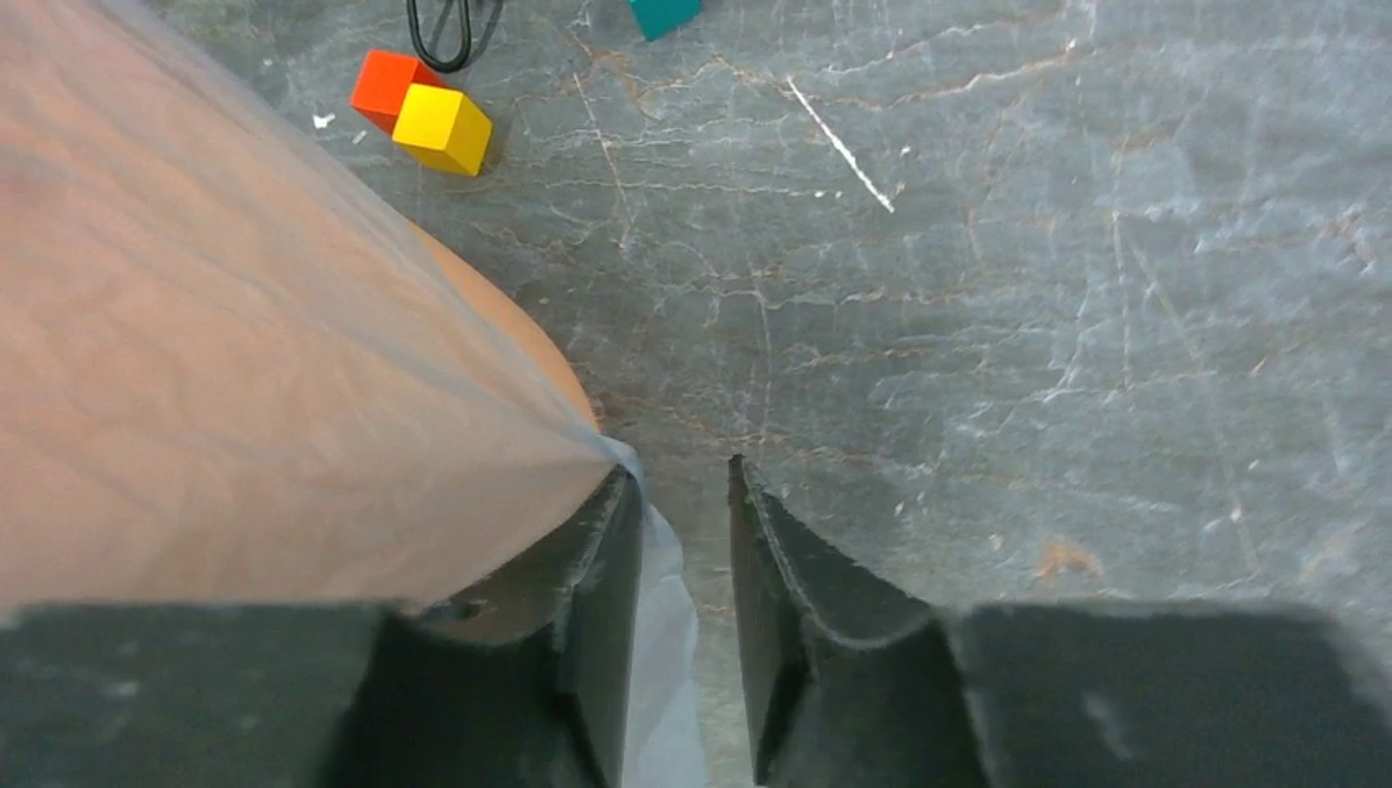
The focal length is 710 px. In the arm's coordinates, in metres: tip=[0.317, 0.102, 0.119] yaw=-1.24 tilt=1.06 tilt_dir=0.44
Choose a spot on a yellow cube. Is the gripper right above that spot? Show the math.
Yellow cube: pixel (442, 132)
Spot straight below the gripper: (751, 491)
Error right in the image ≈ -0.115 m
Error up in the image ≈ 0.139 m
Image right, in the arm's axes = (cos(yaw), sin(yaw)) = (cos(-1.24), sin(-1.24)) = (0.325, -0.946)
Image up, in the arm's axes = (-sin(yaw), cos(yaw)) = (0.946, 0.325)
Move = error right × image right + error up × image up = -0.115 × (0.325, -0.946) + 0.139 × (0.946, 0.325) = (0.094, 0.154) m
New position = tip + move = (0.317, 0.102) + (0.094, 0.154) = (0.411, 0.256) m
Distance to move = √(0.094² + 0.154²) = 0.180 m
Lined up (within 0.02 m)? 0.180 ≥ 0.02, so no
